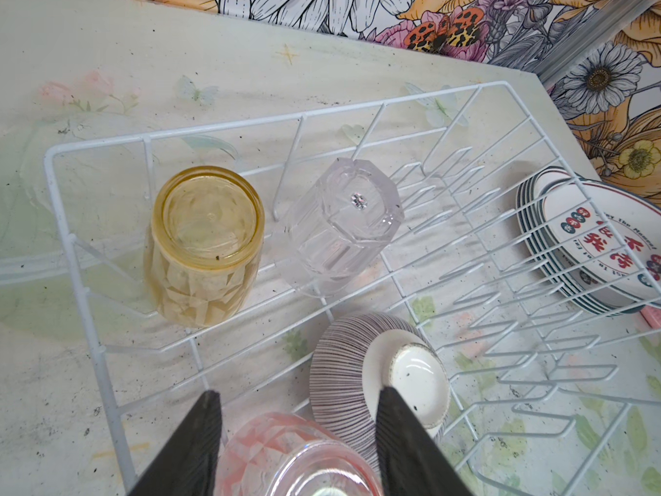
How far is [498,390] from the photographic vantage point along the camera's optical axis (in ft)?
1.22

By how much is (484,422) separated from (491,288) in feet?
0.47

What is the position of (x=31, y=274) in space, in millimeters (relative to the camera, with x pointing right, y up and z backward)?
(-219, -18, -224)

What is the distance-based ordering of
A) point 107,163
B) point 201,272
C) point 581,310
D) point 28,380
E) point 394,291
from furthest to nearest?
point 581,310 → point 394,291 → point 107,163 → point 28,380 → point 201,272

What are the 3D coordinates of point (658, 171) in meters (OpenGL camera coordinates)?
(0.578, 0.130, -0.634)

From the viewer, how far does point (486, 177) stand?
48.3 centimetres

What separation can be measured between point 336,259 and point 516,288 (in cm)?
30.4

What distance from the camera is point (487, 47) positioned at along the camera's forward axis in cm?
64.5

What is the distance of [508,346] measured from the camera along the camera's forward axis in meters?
0.40

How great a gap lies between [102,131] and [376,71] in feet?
1.24

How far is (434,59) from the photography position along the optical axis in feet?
1.87

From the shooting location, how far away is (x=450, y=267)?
1.332ft

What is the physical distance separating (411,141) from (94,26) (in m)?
0.40

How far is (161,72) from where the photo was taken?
328 mm

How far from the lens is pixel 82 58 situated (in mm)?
296

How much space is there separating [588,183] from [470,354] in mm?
338

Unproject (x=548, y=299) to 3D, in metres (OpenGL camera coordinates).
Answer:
(0.276, -0.060, -0.456)

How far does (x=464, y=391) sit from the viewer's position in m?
0.35

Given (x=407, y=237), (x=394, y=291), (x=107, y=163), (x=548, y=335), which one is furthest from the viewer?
(x=548, y=335)

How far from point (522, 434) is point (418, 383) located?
0.20 m

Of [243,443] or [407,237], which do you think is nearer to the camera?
[243,443]

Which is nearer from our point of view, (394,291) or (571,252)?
(394,291)

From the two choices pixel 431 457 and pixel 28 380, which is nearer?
pixel 431 457
